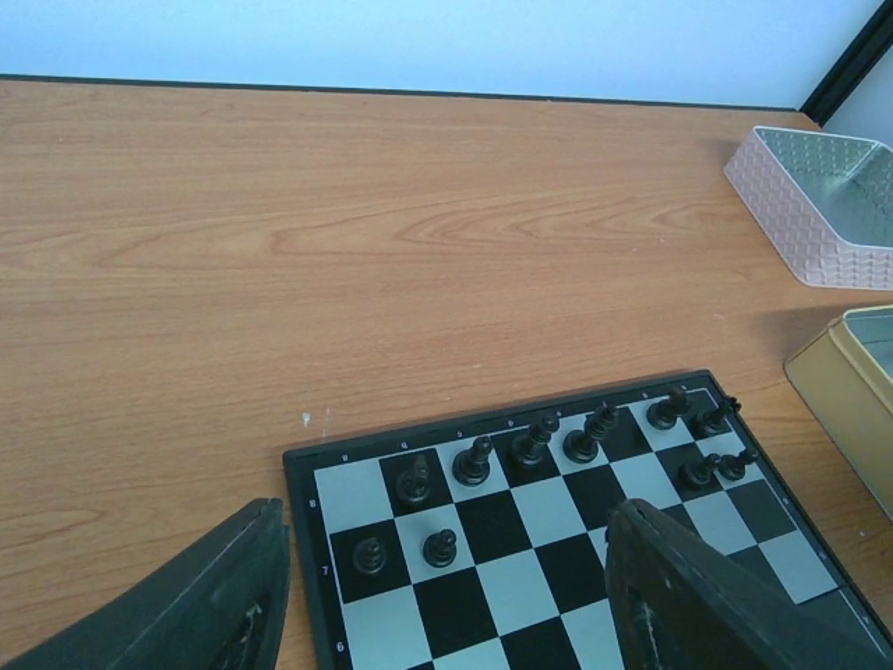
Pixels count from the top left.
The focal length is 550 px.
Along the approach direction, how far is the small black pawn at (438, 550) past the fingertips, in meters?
0.117m.
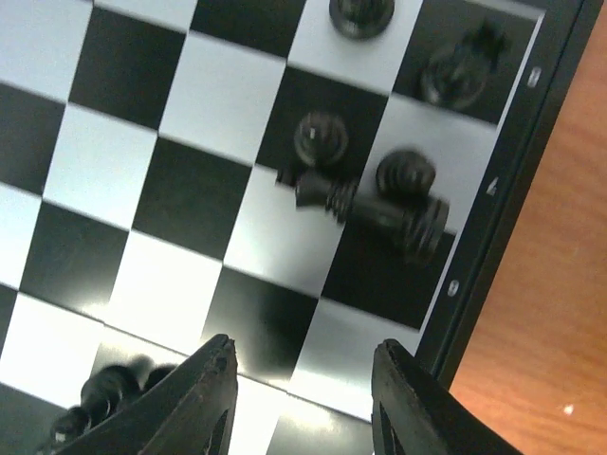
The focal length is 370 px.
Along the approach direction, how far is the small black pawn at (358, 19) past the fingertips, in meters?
0.045m.
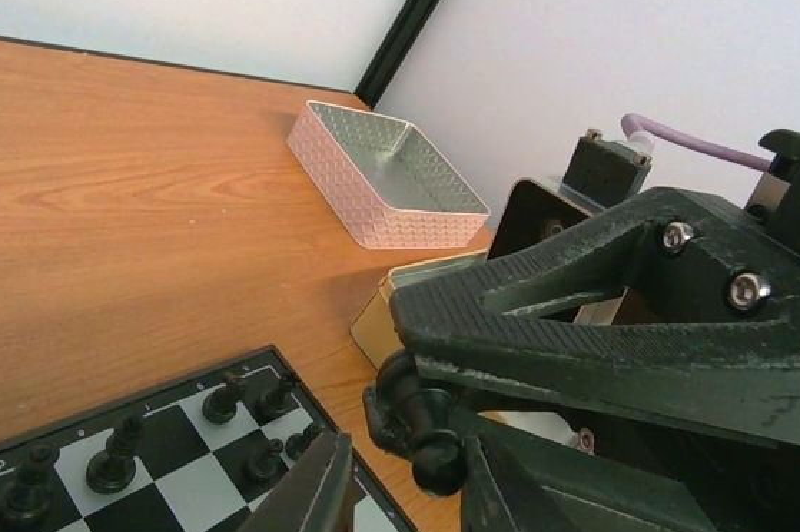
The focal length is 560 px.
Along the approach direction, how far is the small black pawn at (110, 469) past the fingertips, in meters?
0.104m.
